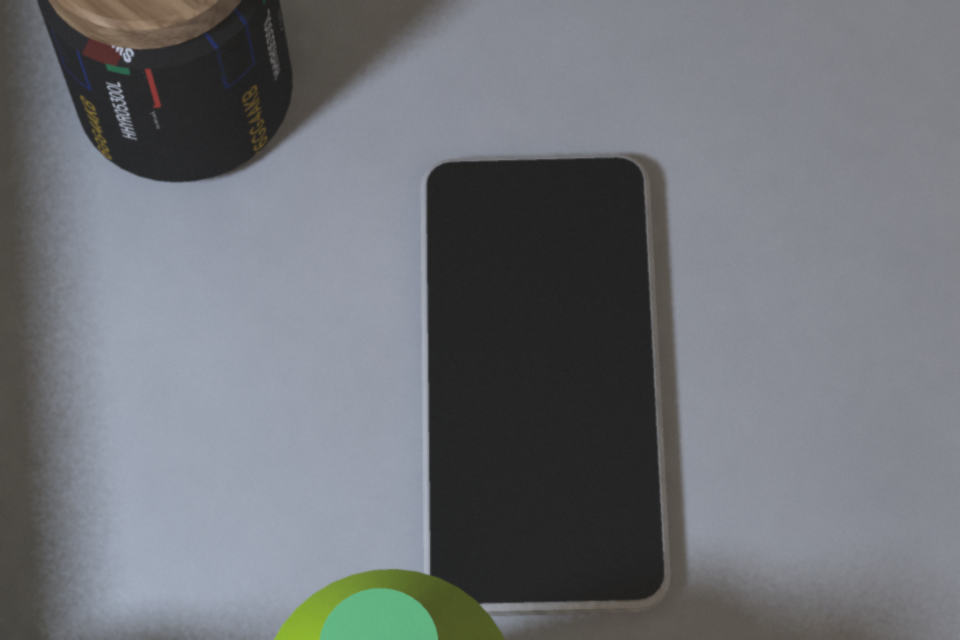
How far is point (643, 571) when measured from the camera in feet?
2.457

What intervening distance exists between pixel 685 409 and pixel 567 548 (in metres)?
0.064

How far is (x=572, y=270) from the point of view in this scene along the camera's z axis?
79.2 cm

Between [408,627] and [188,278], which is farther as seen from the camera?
[188,278]

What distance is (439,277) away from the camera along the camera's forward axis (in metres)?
0.792

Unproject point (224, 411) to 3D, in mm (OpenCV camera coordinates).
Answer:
(-83, 30, 783)

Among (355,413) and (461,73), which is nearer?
(355,413)

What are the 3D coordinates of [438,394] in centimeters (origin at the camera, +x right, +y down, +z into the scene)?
(-1.3, 2.4, 77.5)

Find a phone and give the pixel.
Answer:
(542, 385)

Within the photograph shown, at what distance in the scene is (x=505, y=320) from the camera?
785mm

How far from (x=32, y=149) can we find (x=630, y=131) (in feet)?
0.671

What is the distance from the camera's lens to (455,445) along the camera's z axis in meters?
0.767

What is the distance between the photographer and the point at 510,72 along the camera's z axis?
0.833m

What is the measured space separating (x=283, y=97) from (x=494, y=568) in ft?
0.586

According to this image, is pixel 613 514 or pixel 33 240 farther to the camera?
pixel 33 240

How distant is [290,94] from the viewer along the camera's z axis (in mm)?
822

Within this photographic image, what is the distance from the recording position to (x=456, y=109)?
0.827 metres

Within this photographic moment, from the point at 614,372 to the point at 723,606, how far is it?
3.27 inches
